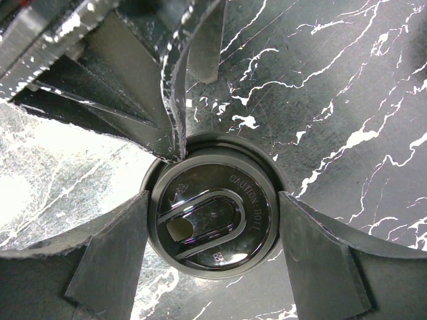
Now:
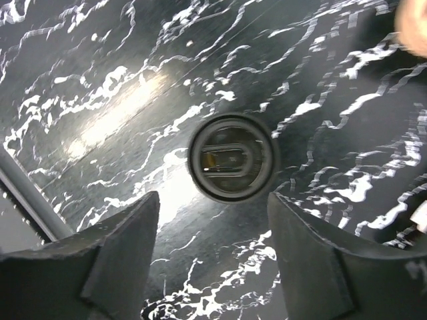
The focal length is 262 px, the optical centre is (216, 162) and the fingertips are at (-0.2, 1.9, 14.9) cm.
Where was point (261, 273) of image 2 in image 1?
out of view
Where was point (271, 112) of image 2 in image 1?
[313, 143]
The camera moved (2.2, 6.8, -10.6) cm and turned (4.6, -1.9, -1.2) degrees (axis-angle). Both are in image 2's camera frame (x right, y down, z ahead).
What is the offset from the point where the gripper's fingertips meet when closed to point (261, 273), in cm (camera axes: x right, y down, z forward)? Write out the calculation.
Same point in image 1: out of view, so can't triangulate
Depth by eye ~ 35.6 cm
Right of the camera ~ 6.3 cm
Down from the camera ~ 15.1 cm
Offset = (right, down, depth) - fingertips = (6.3, 15.1, 35.6) - (-0.2, 1.9, 14.9) = (6.5, 13.2, 20.7) cm
Is that point where the fingertips would close? no
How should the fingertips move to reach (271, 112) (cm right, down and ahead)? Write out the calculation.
Same point in image 1: (313, 143)
Lens distortion: small
Without the rotation = (313, 143) rotated by (-4.6, 1.9, 1.2) degrees = (323, 166)
Disparity in y = 166 - 112 = 54 px
Pixels from centre = 166 - 162 = 4 px
Depth = (focal length * move down - pixels from centre * move ahead) / disparity = (262 * 6.8 - 4 * (-10.6)) / 54 = (1781.6 - (-42.4)) / 54 = 1824 / 54 = 33.8 cm
Right of the camera = (x - centre x) * depth / focal length = (271 - 216) * 33.8 / 262 = 7.1 cm
Down from the camera = (y - centre y) * depth / focal length = (112 - 162) * 33.8 / 262 = -6.5 cm
Offset = (right, down, depth) - fingertips = (7.1, -6.5, 33.8) - (-0.2, 1.9, 14.9) = (7.3, -8.4, 18.9) cm
Is that point where the fingertips would close? no
